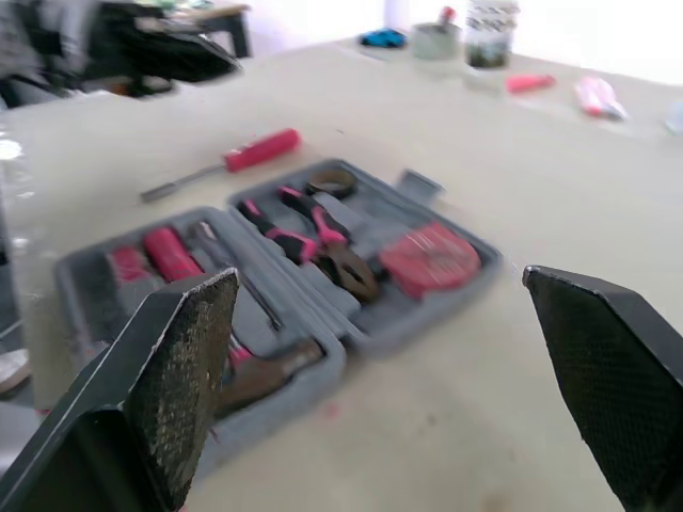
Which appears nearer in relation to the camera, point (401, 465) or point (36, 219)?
point (401, 465)

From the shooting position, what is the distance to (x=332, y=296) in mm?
256

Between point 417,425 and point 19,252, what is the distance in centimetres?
34.2

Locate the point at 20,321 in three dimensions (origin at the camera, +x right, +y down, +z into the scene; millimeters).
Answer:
(-217, 45, 278)

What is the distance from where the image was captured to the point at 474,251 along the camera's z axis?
277 mm

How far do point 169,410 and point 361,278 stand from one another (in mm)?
206

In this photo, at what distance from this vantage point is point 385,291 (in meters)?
0.264

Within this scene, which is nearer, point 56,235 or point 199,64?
point 199,64

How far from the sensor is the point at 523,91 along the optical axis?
1.903 ft

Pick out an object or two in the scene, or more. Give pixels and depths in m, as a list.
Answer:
- screwdriver (263, 149): 0.429 m

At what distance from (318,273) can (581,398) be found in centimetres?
20.3

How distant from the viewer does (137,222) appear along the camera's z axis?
1.186ft

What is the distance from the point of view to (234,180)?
16.01 inches

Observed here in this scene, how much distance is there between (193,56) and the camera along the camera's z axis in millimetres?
284

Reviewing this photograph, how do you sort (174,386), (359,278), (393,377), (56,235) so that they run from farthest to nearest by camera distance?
1. (56,235)
2. (359,278)
3. (393,377)
4. (174,386)

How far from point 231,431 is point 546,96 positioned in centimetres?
58.5

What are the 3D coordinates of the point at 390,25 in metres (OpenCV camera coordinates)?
(0.102, -0.501, 0.901)

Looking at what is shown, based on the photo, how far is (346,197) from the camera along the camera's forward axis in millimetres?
350
